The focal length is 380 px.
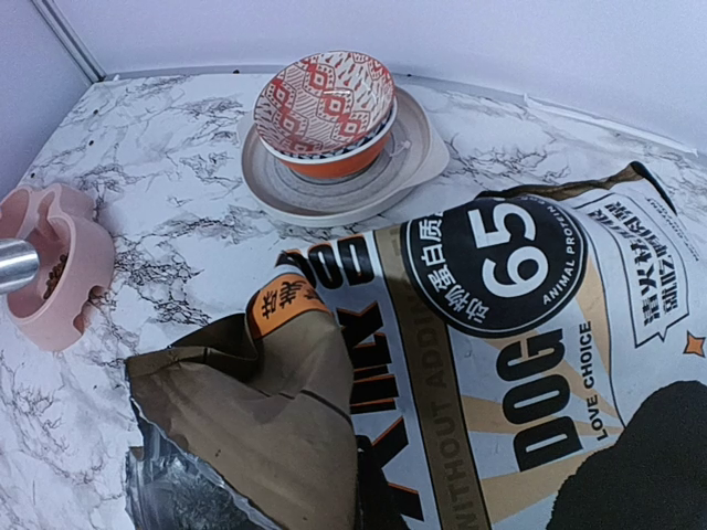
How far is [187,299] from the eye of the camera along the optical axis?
0.325 meters

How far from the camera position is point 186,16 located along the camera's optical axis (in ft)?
1.452

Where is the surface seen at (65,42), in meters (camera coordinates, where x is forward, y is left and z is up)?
(0.528, 0.555, 0.437)

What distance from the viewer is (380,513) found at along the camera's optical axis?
60mm

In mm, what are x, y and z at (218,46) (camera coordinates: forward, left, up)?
(485, 188, 320)

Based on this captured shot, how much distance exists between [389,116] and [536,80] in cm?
21.3

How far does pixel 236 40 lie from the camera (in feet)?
1.520

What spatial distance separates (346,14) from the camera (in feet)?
1.242

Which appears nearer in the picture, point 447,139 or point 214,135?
point 447,139

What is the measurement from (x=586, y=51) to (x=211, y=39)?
492 millimetres

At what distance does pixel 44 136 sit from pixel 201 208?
52.7cm

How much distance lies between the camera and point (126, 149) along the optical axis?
17.75 inches

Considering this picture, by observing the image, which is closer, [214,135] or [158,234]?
[158,234]

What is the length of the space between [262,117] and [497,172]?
0.216 meters

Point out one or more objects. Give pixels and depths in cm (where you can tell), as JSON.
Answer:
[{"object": "grey plate", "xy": [420, 155], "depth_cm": 33.2}, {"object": "bag", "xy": [486, 364]}, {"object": "orange patterned bowl", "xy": [325, 108], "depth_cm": 33.8}]

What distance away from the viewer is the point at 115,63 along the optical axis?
586 mm

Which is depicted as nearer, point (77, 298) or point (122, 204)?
point (77, 298)

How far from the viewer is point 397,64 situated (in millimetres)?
419
